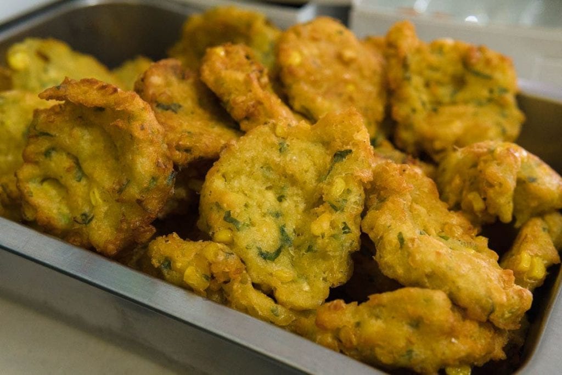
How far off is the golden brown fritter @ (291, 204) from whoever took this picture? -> approximately 12.1in
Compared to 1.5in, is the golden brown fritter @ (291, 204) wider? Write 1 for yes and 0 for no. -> 1
